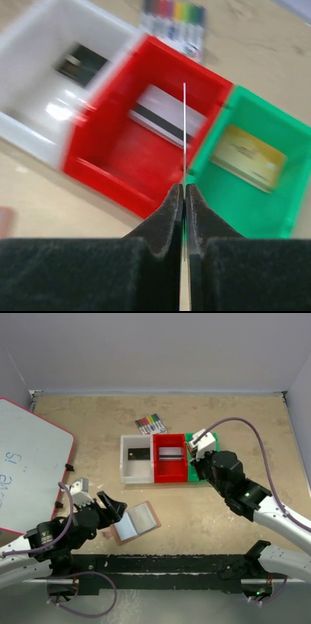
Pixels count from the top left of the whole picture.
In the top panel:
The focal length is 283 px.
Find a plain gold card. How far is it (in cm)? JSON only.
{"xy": [249, 157], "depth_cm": 36.9}
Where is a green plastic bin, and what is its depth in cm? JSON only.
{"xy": [271, 194], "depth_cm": 35.8}
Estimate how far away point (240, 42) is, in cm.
45.6
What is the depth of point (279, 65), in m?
0.458
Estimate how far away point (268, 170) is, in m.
0.369
